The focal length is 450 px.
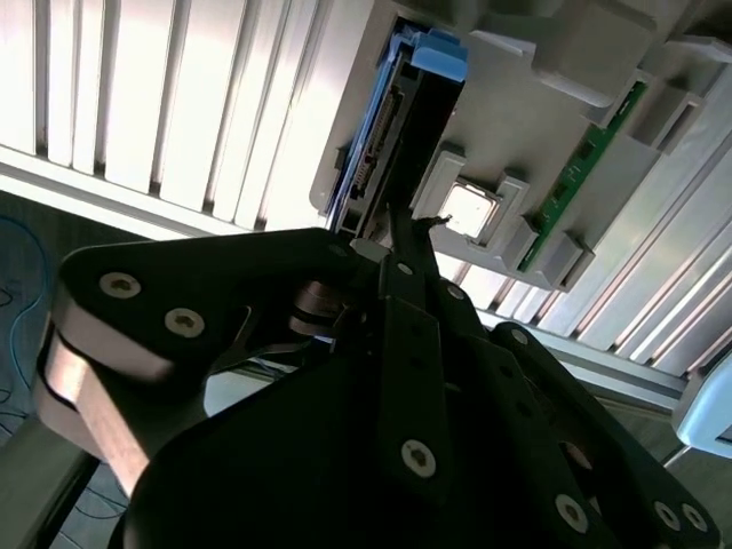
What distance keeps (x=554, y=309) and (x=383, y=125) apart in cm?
27.7

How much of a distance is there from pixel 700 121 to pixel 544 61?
0.212 meters

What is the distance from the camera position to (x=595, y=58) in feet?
0.476

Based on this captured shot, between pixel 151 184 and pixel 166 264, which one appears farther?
pixel 151 184

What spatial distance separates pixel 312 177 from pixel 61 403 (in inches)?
10.06

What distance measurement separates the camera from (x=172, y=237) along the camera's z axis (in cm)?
34.8

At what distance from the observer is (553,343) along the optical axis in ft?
1.277

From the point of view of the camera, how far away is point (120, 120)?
30.3 centimetres

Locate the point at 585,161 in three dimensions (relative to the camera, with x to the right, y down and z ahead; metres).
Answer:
(0.138, -0.069, 0.283)

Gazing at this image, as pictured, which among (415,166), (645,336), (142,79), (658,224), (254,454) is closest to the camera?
(254,454)

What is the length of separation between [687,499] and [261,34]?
294 millimetres

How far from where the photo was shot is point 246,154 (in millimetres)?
313

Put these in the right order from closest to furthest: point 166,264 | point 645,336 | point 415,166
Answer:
point 166,264, point 415,166, point 645,336

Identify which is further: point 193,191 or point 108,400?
point 193,191

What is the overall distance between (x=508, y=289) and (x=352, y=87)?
0.645 ft

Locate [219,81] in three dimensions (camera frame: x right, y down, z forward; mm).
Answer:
(-93, -122, 288)

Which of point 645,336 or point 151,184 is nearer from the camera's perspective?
point 151,184

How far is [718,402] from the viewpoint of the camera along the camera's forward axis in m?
0.369

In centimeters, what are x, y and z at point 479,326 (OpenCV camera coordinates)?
(3.0, 1.4, 11.6)

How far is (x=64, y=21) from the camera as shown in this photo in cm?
27.2

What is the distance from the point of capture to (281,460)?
6.3cm

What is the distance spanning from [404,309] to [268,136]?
0.242 meters

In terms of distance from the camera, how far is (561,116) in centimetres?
28.6
